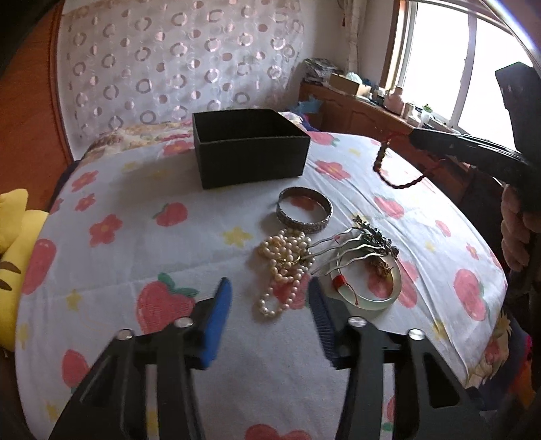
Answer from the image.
Query: Camera-to-surface at 266,126 range? I need it in millimetres.
Result: The camera sees the surface at 266,126 at a depth of 306 mm.
Query: Does the camera see the surface at 254,355 at a greater distance than the surface at 310,191? (Y/N)
Result: N
Query: How far off is the surface at 158,200 from whoever took this picture? I need it in millimetres.
Result: The depth of the surface at 158,200 is 204 mm.
Query: the surface at 126,88 vs the surface at 398,229, which is further away
Result: When the surface at 126,88 and the surface at 398,229 are compared by camera distance, the farther is the surface at 126,88.
Query: what is distance between the surface at 398,229 and the surface at 158,200
I need it in millimetres.
Result: The vector from the surface at 398,229 to the surface at 158,200 has a length of 277 mm.
Query: Distance from the surface at 254,355 to the surface at 266,126? I need it in millimetres.
Result: From the surface at 266,126 to the surface at 254,355 it is 311 mm.
Query: what depth is the surface at 256,286 at
I need it in millimetres.
Result: The distance from the camera to the surface at 256,286 is 150 mm.
